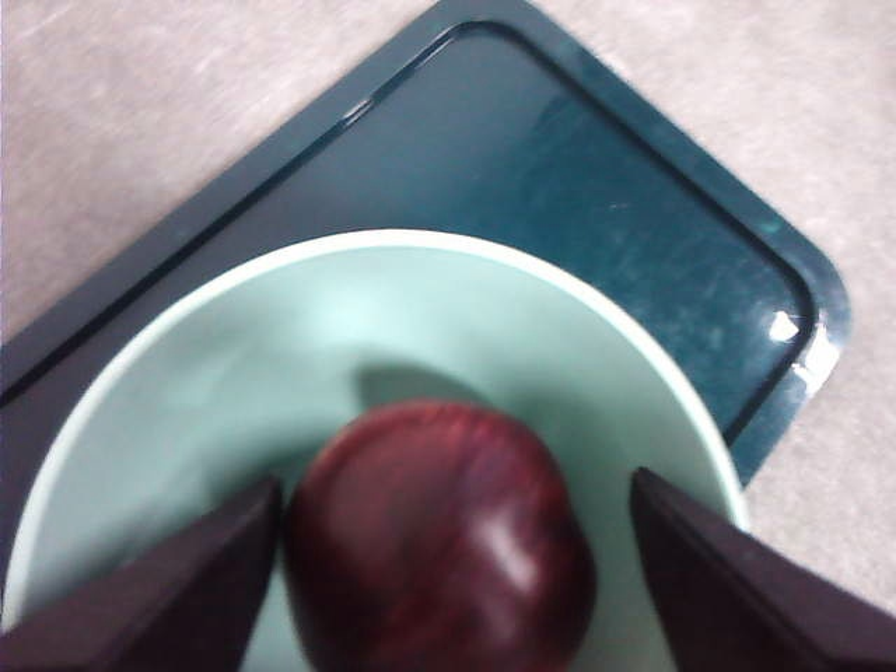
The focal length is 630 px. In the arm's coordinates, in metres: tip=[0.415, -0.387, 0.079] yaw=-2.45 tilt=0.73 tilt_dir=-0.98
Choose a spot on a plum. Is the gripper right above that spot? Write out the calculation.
Plum: pixel (441, 548)
Where the gripper would land: (463, 489)
Error right in the image ≈ -0.005 m
Error up in the image ≈ -0.011 m
Image right, in the arm's axes = (cos(yaw), sin(yaw)) = (cos(-2.45), sin(-2.45)) = (-0.770, -0.638)
Image up, in the arm's axes = (-sin(yaw), cos(yaw)) = (0.638, -0.770)
Move = error right * image right + error up * image up = -0.005 * (-0.770, -0.638) + (-0.011) * (0.638, -0.770) = (-0.003, 0.012) m
Goal = tip + move = (0.415, -0.387) + (-0.003, 0.012) = (0.412, -0.375) m
Distance to move = sqrt((-0.003)^2 + 0.012^2) = 0.012 m
Lined up (within 0.02 m)? 0.012 < 0.02, so yes
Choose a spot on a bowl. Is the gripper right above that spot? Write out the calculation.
Bowl: pixel (212, 380)
Where the gripper would land: (463, 489)
Error right in the image ≈ -0.052 m
Error up in the image ≈ 0.022 m
Image right, in the arm's axes = (cos(yaw), sin(yaw)) = (cos(-2.45), sin(-2.45)) = (-0.770, -0.638)
Image up, in the arm's axes = (-sin(yaw), cos(yaw)) = (0.638, -0.770)
Move = error right * image right + error up * image up = -0.052 * (-0.770, -0.638) + 0.022 * (0.638, -0.770) = (0.054, 0.016) m
Goal = tip + move = (0.415, -0.387) + (0.054, 0.016) = (0.469, -0.371) m
Distance to move = sqrt(0.054^2 + 0.016^2) = 0.056 m
Lined up (within 0.02 m)? 0.056 >= 0.02, so no
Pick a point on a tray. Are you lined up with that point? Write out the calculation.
Tray: pixel (588, 156)
Where the gripper would land: (463, 489)
Error right in the image ≈ 0.042 m
Error up in the image ≈ 0.108 m
Image right, in the arm's axes = (cos(yaw), sin(yaw)) = (cos(-2.45), sin(-2.45)) = (-0.770, -0.638)
Image up, in the arm's axes = (-sin(yaw), cos(yaw)) = (0.638, -0.770)
Move = error right * image right + error up * image up = 0.042 * (-0.770, -0.638) + 0.108 * (0.638, -0.770) = (0.037, -0.110) m
Goal = tip + move = (0.415, -0.387) + (0.037, -0.110) = (0.452, -0.497) m
Distance to move = sqrt(0.037^2 + (-0.110)^2) = 0.116 m
Lined up (within 0.02 m)? 0.116 >= 0.02, so no
